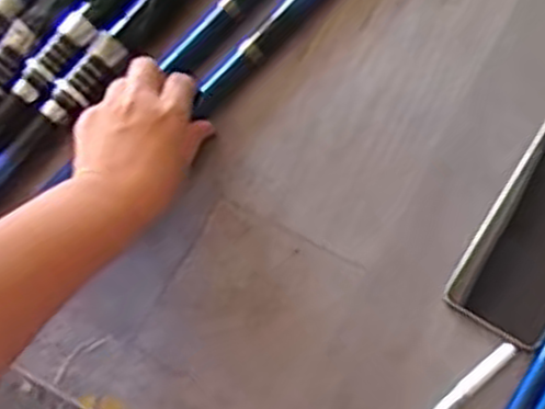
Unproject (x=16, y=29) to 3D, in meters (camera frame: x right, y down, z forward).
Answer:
(-0.187, -0.128, 0.652)

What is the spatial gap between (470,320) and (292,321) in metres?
0.12

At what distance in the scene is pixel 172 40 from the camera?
647 mm

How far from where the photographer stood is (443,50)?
639 millimetres

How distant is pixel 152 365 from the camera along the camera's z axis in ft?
1.93

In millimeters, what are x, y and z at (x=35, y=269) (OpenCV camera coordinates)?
(-136, 38, 495)

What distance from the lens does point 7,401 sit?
1.37m

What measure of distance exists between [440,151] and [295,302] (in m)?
0.15

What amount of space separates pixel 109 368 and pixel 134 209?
0.401 ft

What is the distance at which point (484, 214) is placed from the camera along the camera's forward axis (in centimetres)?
59.1

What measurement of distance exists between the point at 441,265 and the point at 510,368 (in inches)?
3.38

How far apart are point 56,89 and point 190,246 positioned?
151mm

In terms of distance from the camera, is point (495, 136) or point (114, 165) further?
point (495, 136)

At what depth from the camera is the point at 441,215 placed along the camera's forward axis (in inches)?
23.47

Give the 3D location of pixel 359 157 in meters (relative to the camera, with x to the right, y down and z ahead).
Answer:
(0.064, -0.034, 0.619)

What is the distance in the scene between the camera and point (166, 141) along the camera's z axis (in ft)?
1.85

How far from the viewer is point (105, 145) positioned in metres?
0.56

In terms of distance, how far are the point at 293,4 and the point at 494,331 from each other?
0.29 m

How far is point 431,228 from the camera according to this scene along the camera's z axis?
0.59 meters
